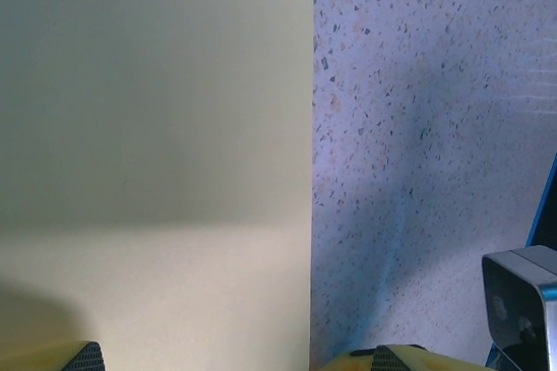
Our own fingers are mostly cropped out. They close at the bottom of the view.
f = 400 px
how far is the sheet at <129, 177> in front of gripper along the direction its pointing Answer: 1.0 in
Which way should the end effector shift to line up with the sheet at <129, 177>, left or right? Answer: left
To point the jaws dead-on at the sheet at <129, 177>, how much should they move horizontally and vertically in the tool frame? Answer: left: 1.1 in / up: 1.4 in
